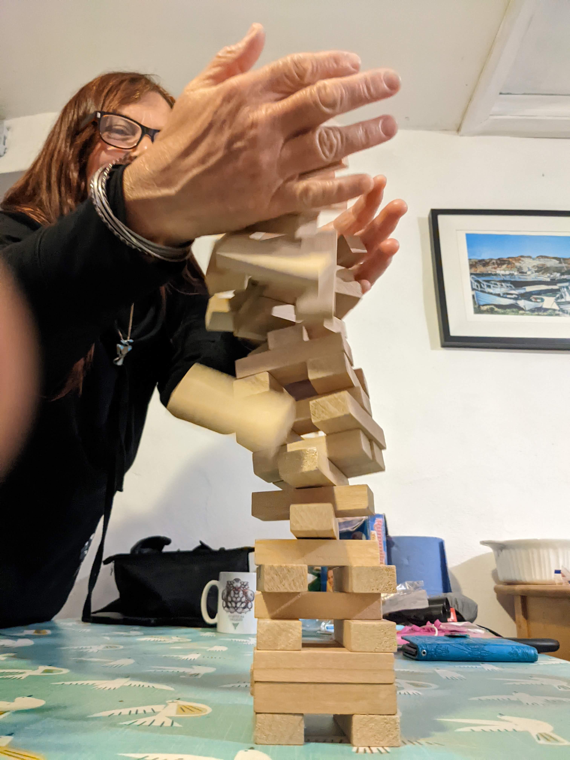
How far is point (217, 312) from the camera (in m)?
0.526
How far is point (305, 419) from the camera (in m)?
0.496
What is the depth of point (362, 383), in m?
0.558
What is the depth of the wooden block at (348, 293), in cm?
55.9
